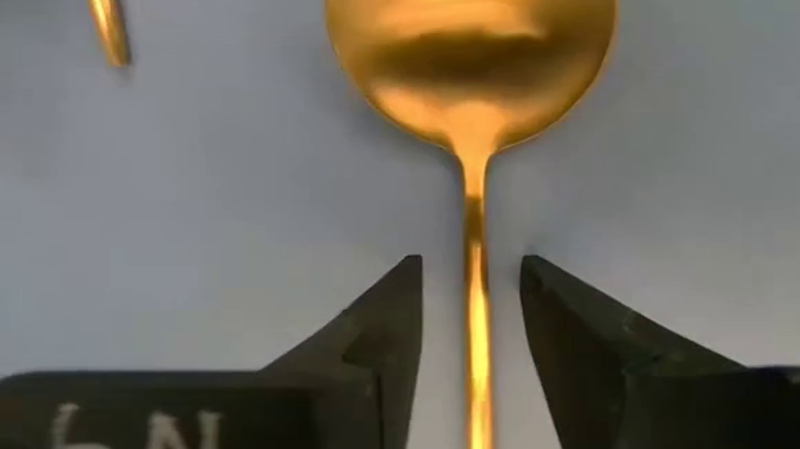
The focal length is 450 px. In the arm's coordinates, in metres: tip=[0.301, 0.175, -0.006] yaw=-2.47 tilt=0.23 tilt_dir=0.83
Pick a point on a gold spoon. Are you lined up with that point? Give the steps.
Gold spoon: pixel (471, 39)
Going straight down, the gripper lands at: (482, 276)
Gap right in the image ≈ -0.003 m
Gap up in the image ≈ 0.055 m
Image right, in the arm's axes = (cos(yaw), sin(yaw)) = (cos(-2.47), sin(-2.47)) = (-0.783, -0.622)
Image up, in the arm's axes = (-sin(yaw), cos(yaw)) = (0.622, -0.783)
Move = gap right * image right + gap up * image up = -0.003 * (-0.783, -0.622) + 0.055 * (0.622, -0.783) = (0.037, -0.041) m
Target = tip + move = (0.301, 0.175) + (0.037, -0.041) = (0.338, 0.134) m
Length of the move = sqrt(0.037^2 + (-0.041)^2) = 0.055 m
Lined up (within 0.02 m)? 0.055 >= 0.02, so no
